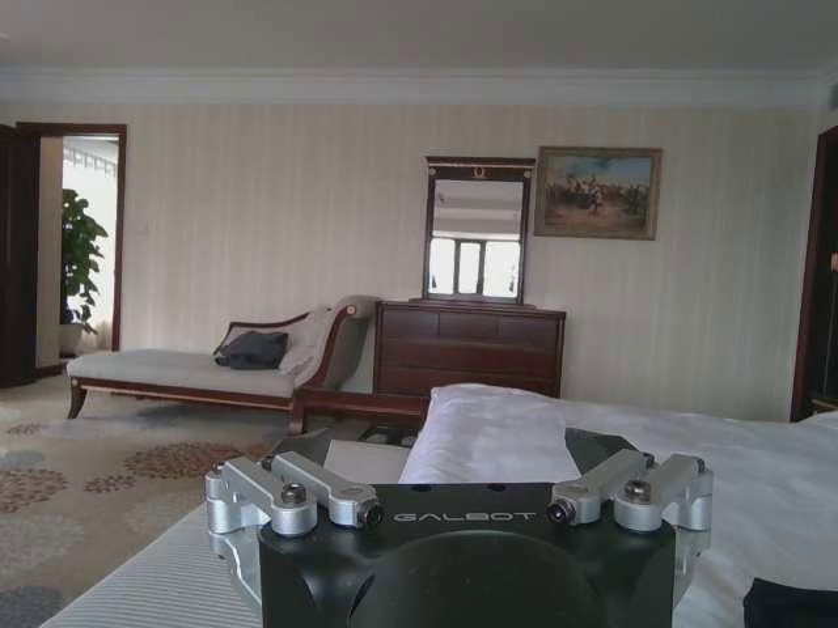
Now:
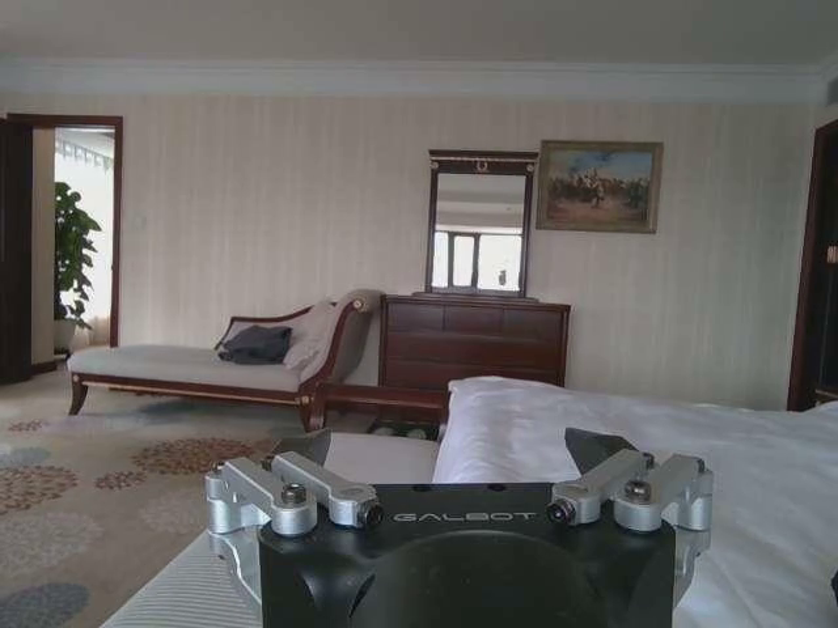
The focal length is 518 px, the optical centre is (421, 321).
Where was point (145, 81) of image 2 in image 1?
[149, 90]
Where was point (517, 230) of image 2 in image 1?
[515, 237]
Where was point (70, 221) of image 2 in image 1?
[77, 227]
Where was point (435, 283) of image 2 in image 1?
[434, 289]
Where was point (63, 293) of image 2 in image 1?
[70, 298]
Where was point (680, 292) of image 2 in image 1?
[680, 300]
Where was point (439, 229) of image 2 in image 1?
[436, 235]
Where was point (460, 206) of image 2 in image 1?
[460, 212]
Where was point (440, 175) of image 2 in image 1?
[438, 182]
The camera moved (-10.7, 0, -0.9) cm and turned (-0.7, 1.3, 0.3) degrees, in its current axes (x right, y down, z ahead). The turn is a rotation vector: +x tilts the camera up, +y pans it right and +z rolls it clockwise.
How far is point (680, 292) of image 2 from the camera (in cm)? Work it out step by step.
Same point in image 1: (680, 300)
Lens distortion: small
With the camera's turn undone = (680, 300) rotated by (0.7, -1.3, -0.3) degrees = (665, 293)
Disparity in x = 665 - 680 = -15 px
Pixels from centre = 665 - 421 = 244 px
Depth = (focal length * move right - pixels from centre * move ahead) / disparity = (518 * (-10.7) - 244 * (-0.9)) / (-15) = (-5542.6 - (-219.6)) / (-15) = -5323 / (-15) = 354.9 cm
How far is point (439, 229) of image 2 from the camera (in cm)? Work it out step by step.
Same point in image 1: (436, 235)
Lens distortion: small
With the camera's turn undone = (436, 235) rotated by (0.7, -1.3, -0.3) degrees = (424, 228)
Disparity in x = 424 - 439 = -15 px
Pixels from centre = 424 - 421 = 3 px
Depth = (focal length * move right - pixels from centre * move ahead) / disparity = (518 * (-10.7) - 3 * (-0.9)) / (-15) = (-5542.6 - (-2.7)) / (-15) = -5539.9 / (-15) = 369.3 cm
